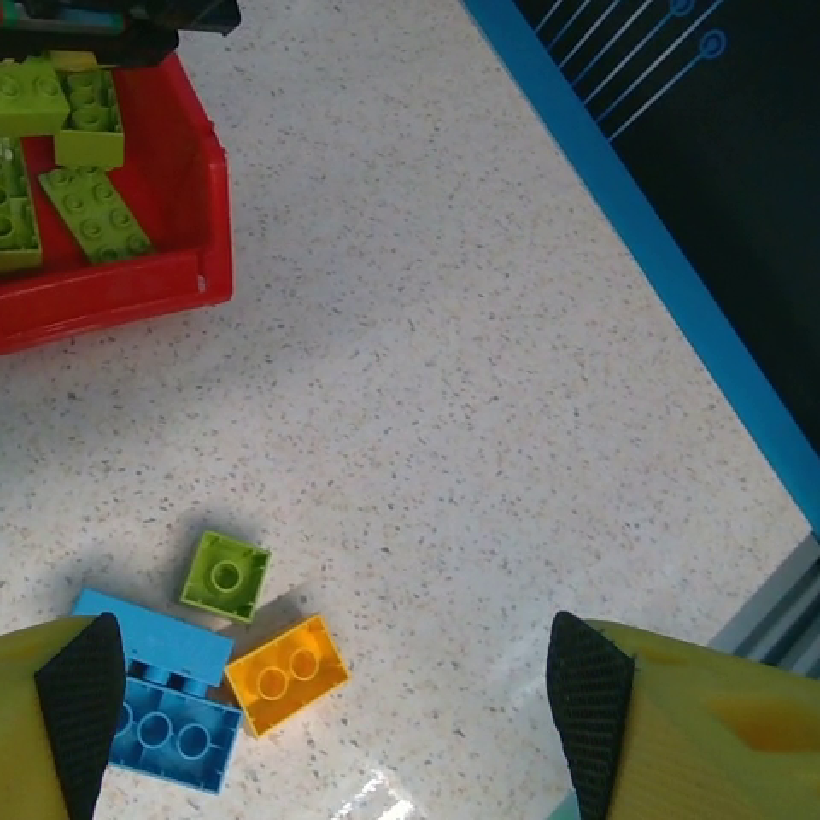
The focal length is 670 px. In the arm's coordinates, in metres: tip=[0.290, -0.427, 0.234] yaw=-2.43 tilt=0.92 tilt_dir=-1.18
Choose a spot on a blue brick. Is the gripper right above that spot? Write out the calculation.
Blue brick: pixel (171, 737)
Going straight down, the gripper lands at: (152, 667)
Gap right in the picture ≈ 0.012 m
Gap up in the picture ≈ -0.026 m
Picture right, in the arm's axes = (cos(yaw), sin(yaw)) = (cos(-2.43), sin(-2.43)) = (-0.757, -0.653)
Picture up, in the arm's axes = (-sin(yaw), cos(yaw)) = (0.653, -0.757)
Move = gap right · picture right + gap up · picture up = 0.012 · (-0.757, -0.653) + (-0.026) · (0.653, -0.757) = (-0.026, 0.012) m
Target = tip + move = (0.290, -0.427) + (-0.026, 0.012) = (0.264, -0.415) m
Length of the move = √((-0.026)² + 0.012²) = 0.029 m
Lined up (within 0.02 m)? 0.029 ≥ 0.02, so no
